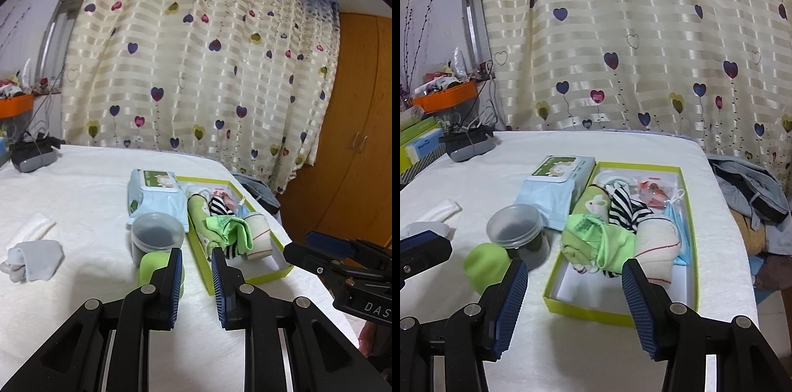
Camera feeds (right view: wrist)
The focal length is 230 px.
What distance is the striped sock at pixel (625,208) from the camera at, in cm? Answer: 28.9
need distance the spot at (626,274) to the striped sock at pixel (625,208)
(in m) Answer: 0.178
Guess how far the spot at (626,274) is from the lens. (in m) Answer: 0.114
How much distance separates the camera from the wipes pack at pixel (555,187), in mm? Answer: 309
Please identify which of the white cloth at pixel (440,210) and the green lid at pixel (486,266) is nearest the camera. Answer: green lid
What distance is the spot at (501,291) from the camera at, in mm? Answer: 84
